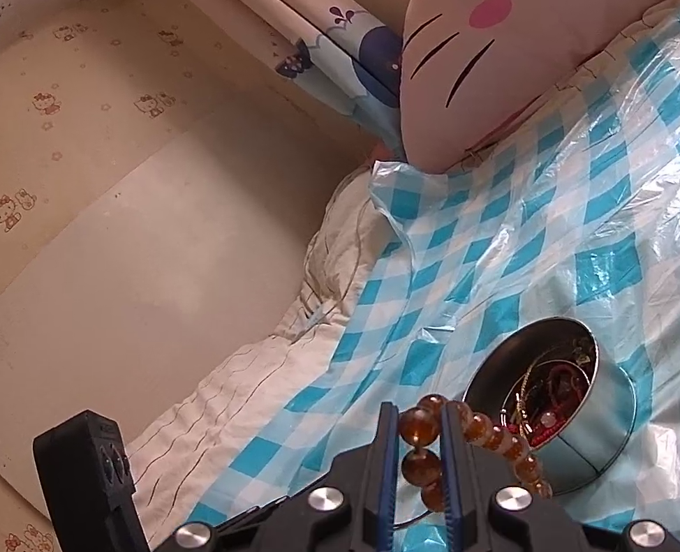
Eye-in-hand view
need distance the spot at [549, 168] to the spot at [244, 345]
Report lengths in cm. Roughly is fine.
Straight-line distance, the spot at [549, 168] to the spot at [244, 345]: 65 cm.

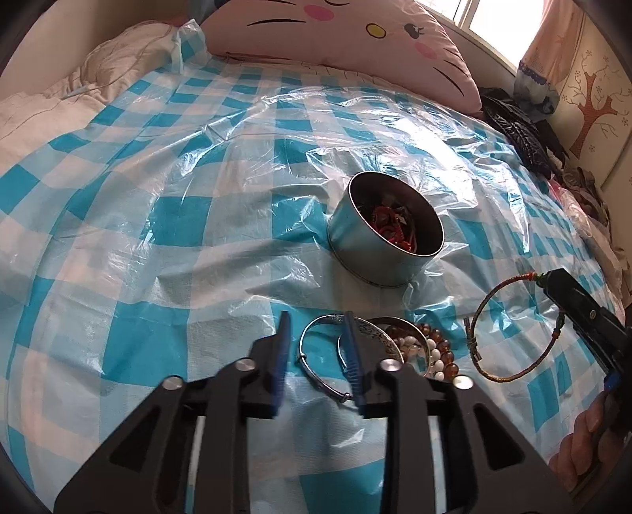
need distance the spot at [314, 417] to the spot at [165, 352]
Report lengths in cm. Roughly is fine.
Straight-line distance, the spot at [314, 417] to the spot at [165, 352]: 9 cm.

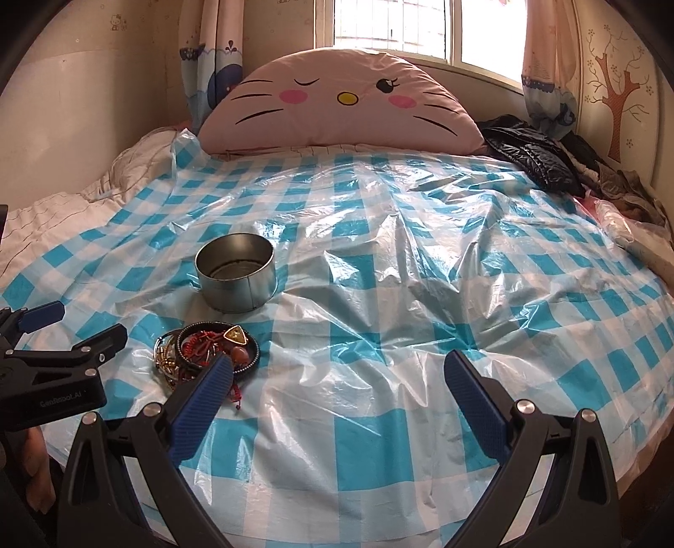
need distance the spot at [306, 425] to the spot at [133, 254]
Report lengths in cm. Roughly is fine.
Straight-line distance, the spot at [306, 425] to the spot at [133, 254]: 40 cm.

